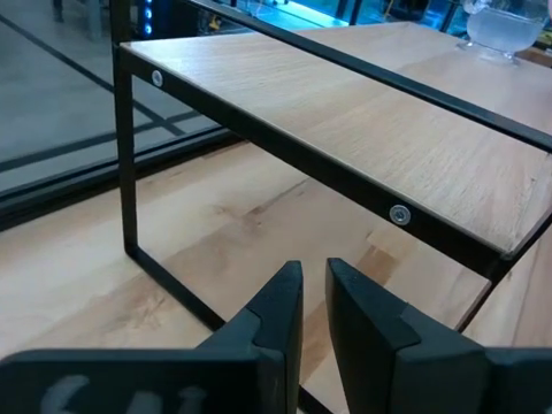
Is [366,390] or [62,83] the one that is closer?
[366,390]

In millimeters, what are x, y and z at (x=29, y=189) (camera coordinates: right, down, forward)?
(-189, -14, 283)

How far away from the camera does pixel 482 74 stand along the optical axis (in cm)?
31.5

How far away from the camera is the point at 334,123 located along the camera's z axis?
16.0 centimetres

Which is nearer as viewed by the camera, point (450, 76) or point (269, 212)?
point (450, 76)

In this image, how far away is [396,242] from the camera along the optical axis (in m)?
0.355

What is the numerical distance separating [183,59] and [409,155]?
0.119 m

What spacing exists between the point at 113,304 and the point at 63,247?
2.52 inches

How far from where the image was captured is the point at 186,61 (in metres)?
0.185

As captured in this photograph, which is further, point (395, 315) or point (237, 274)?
point (237, 274)

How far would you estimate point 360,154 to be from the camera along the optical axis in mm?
143

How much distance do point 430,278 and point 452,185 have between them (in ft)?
0.693

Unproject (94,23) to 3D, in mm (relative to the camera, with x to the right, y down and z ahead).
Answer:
(-1446, -1465, 2967)

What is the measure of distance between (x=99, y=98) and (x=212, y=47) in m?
2.283

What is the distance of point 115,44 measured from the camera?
0.186m

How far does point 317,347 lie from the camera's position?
0.248 metres

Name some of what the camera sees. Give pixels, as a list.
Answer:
- small clear glass cup (504,27)

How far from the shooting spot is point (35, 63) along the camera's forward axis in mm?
2339
